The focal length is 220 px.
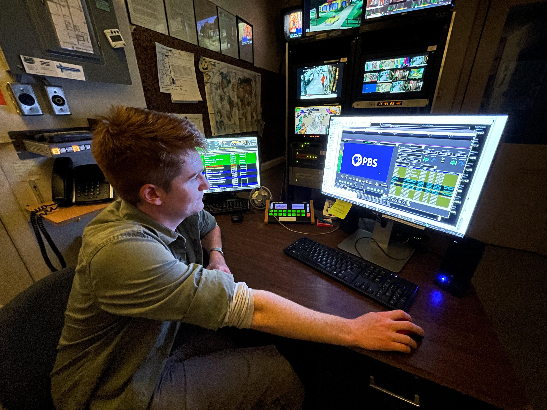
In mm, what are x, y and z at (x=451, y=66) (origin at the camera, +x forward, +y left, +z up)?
(2105, -1689, 1314)

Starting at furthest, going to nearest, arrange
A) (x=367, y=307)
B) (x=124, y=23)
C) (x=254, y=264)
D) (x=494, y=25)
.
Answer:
(x=494, y=25) > (x=124, y=23) > (x=254, y=264) > (x=367, y=307)

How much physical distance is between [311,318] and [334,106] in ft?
5.52

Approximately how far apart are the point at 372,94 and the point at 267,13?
1467 millimetres

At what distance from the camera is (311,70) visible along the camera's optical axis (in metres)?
1.79

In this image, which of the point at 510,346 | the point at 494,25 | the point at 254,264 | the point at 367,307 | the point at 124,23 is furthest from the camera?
the point at 494,25

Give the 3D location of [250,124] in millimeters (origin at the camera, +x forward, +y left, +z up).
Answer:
(2172, 223, 786)

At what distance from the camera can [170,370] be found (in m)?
0.71

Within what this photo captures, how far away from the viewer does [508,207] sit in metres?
2.19

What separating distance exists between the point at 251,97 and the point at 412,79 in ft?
4.33

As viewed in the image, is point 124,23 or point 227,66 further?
point 227,66

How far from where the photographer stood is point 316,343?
3.33 ft

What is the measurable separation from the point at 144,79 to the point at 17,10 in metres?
0.47

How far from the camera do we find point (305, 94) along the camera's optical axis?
6.16 feet

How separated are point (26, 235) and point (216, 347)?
94cm

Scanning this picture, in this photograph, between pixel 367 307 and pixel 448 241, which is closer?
pixel 367 307

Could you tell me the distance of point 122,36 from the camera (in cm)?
109

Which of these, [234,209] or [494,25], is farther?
[494,25]

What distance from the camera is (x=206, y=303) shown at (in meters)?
0.55

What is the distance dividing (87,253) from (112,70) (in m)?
0.94

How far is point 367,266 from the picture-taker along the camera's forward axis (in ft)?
2.61

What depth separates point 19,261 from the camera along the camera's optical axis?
0.95 m

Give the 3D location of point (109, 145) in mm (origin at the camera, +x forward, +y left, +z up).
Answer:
(591, 437, 158)
